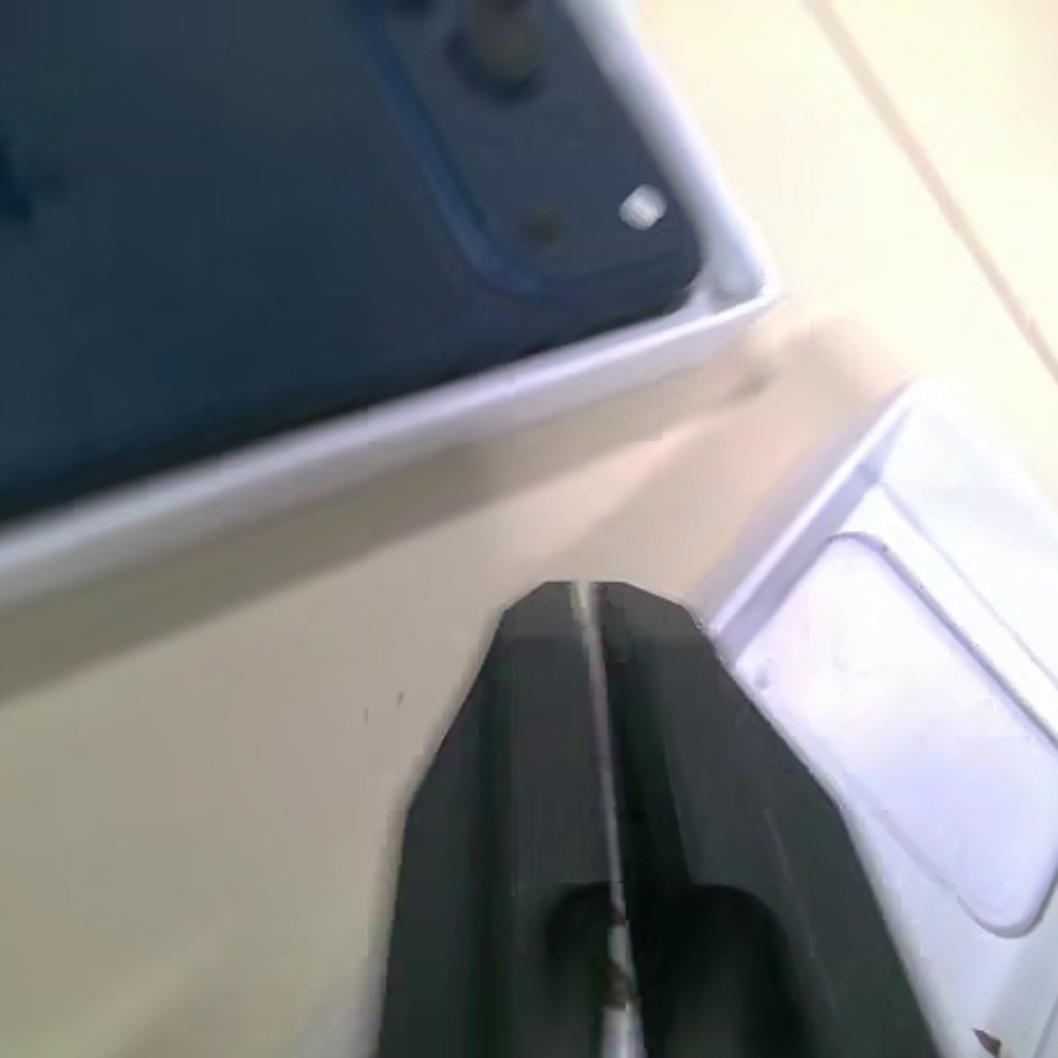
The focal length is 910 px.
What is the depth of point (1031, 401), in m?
0.223
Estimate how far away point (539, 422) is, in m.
0.156
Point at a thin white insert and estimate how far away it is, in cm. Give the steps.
Position in the image: (976, 762)
Edges: (791, 598), (1050, 882)
Size in the image = √((1050 - 791)² + (882 - 598)²) = 384 px
Real size ≈ 7.2 cm
Depth = focal length × real size / size in the image = 910 × 7.2 / 384 = 17.1 cm
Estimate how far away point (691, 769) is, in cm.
6.5
